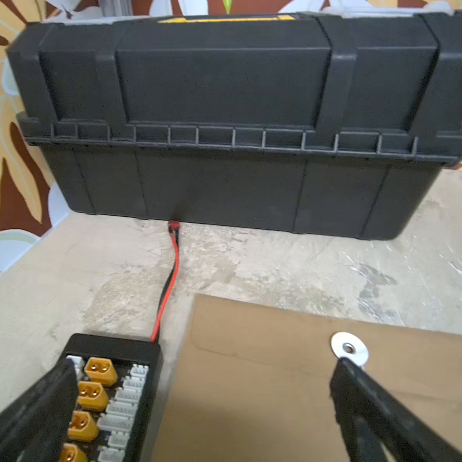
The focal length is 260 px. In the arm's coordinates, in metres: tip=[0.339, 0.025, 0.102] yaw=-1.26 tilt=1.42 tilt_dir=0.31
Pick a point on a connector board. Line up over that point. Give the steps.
Connector board: at (113, 399)
Going straight down, the gripper lands at: (211, 456)
Error right in the picture ≈ -0.059 m
Error up in the picture ≈ 0.022 m
Picture right, in the arm's axes = (cos(yaw), sin(yaw)) = (cos(-1.26), sin(-1.26)) = (0.306, -0.952)
Picture up, in the arm's axes = (-sin(yaw), cos(yaw)) = (0.952, 0.306)
Move = error right × picture right + error up × picture up = -0.059 × (0.306, -0.952) + 0.022 × (0.952, 0.306) = (0.003, 0.063) m
New position = tip + move = (0.339, 0.025) + (0.003, 0.063) = (0.342, 0.088) m
Length of the move = √(0.003² + 0.063²) = 0.063 m
Lined up to begin with (within 0.02 m)? 0.063 ≥ 0.02, so no
